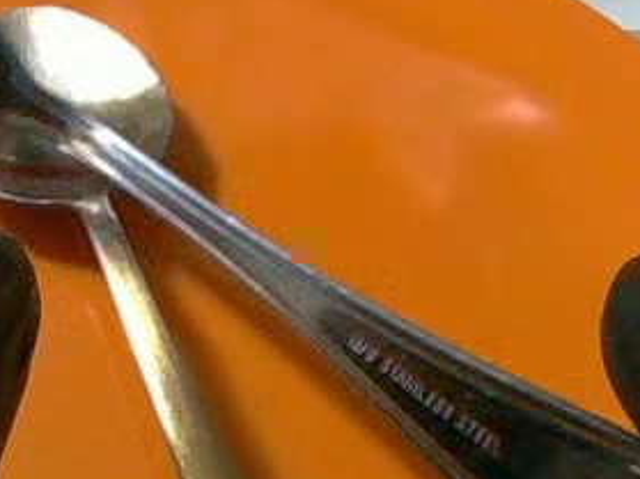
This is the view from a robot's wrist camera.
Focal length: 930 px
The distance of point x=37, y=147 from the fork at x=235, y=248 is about 4.3 centimeters.
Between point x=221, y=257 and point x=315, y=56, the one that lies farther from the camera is point x=315, y=56.
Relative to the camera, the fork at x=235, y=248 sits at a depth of 13.4 centimeters.
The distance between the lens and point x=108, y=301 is 13.9 centimeters.
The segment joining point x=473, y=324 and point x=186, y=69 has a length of 8.2 centimeters.
